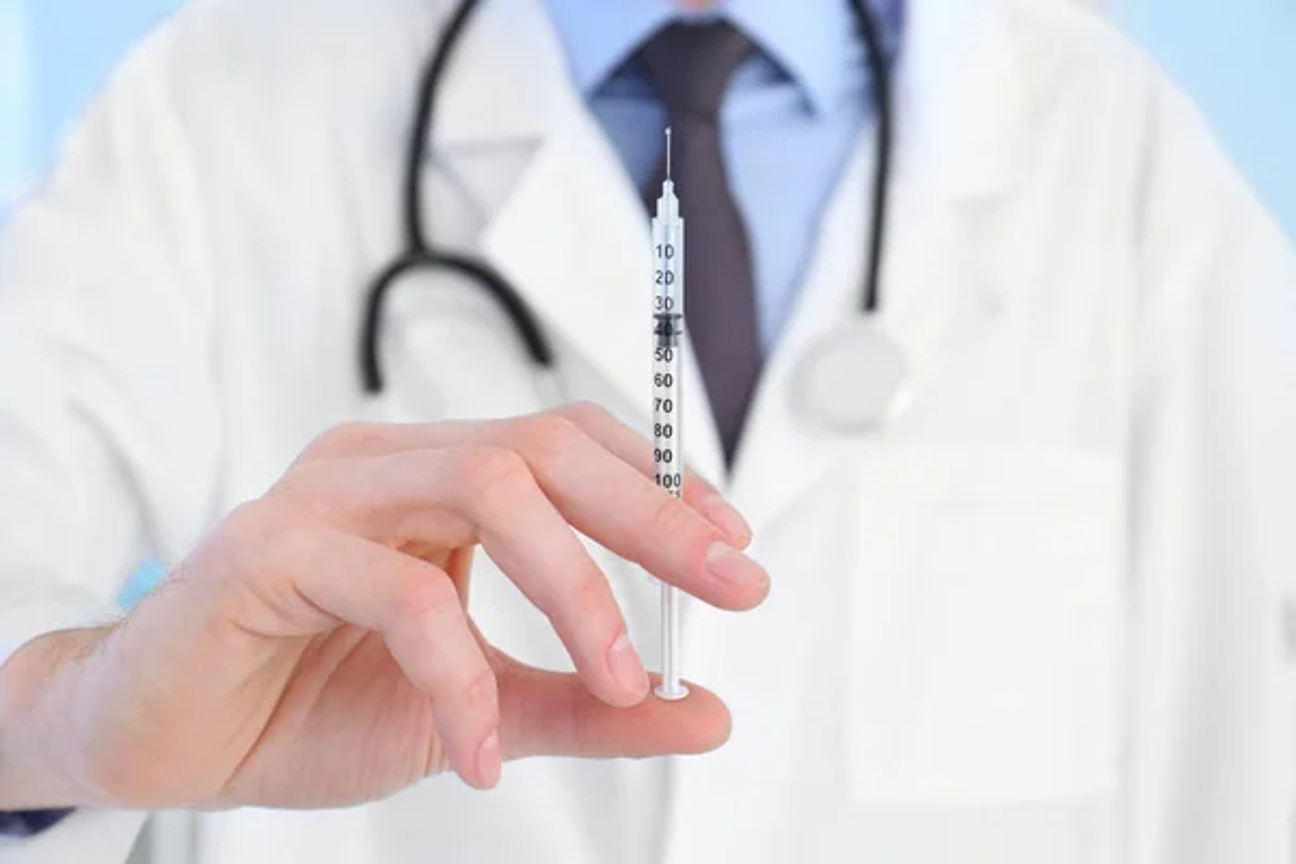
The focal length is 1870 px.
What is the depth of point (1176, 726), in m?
0.699
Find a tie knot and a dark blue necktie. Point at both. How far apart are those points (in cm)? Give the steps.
Tie knot: pixel (694, 65), depth ≈ 68.4 cm
Dark blue necktie: pixel (709, 212), depth ≈ 68.3 cm
Difference across the image ≈ 5.4 cm
Depth difference = 68.4 - 68.3 = 0.1 cm
Total distance = sqrt(difference across the image^2 + depth difference^2) = sqrt(5.4^2 + 0.1^2) = 5.4 cm
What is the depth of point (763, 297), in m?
0.689
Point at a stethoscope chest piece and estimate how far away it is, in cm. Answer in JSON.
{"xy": [854, 379], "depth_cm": 66.3}
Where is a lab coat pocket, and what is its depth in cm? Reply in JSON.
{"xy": [986, 625], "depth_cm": 68.3}
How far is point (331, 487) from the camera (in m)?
0.510
